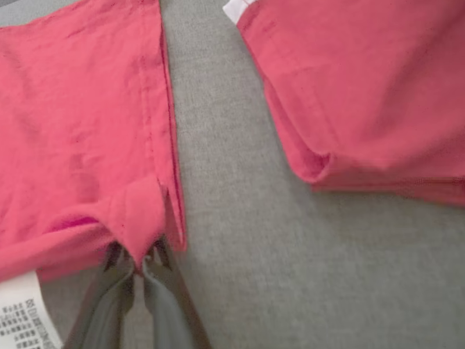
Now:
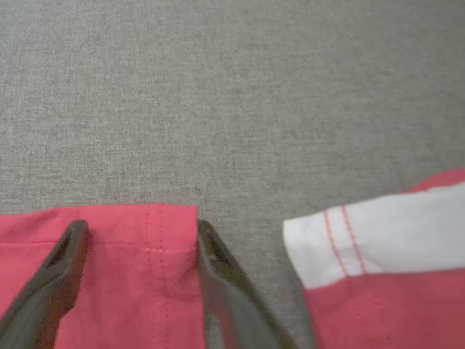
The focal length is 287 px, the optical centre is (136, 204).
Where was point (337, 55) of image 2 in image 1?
out of view
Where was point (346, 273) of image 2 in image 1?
[247, 4]
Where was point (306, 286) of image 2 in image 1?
[235, 23]
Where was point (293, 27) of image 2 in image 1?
out of view
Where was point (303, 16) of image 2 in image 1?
out of view
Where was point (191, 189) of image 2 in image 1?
[182, 21]
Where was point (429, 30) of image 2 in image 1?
out of view
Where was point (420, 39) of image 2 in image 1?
out of view
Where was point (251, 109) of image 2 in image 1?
out of view
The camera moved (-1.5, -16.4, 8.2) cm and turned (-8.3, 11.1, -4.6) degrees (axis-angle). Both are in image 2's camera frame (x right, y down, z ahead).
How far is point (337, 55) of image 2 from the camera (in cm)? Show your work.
Match in image 1: out of view, so can't triangulate
Depth by eye ≈ 13.8 cm
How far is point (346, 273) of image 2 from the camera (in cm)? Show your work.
Match in image 1: (247, 4)
Lens distortion: small
Without the rotation = (247, 4) rotated by (8.3, -11.1, 4.6) degrees = (214, -41)
Disparity in y = -41 − 273 = -314 px
Pixels from centre = -41 − 204 = -245 px
Depth = (focal length × move down − pixels from centre × move ahead) ÷ disparity = (287 × (-16.4) − (-245) × 8.2) ÷ (-314) = (-4706.8 − (-2009)) ÷ (-314) = -2697.8 ÷ (-314) = 8.6 cm
